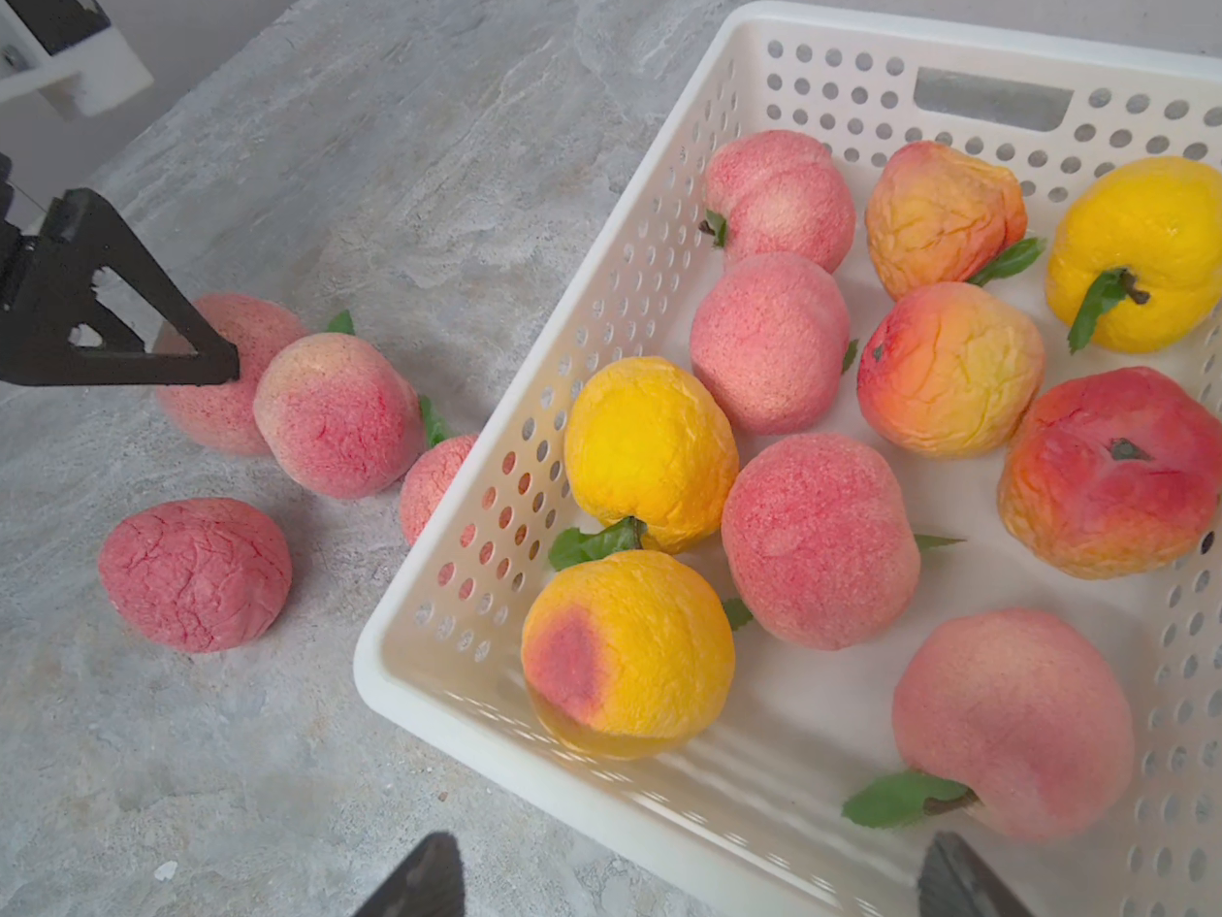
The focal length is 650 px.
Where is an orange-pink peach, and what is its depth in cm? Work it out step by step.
Pixel: (1015, 722)
Edges: (970, 788), (1083, 637)
Span in the image = √((1083 − 970)² + (788 − 637)²) = 189 px
Actual span ≈ 5.6 cm
Distance = focal length × actual span ÷ span in the image = 650 × 5.6 ÷ 189 = 19.3 cm
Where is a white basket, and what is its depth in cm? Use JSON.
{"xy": [1171, 896], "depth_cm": 18.7}
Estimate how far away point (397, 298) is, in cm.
39.7
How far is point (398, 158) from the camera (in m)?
0.456
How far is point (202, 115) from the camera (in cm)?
50.5
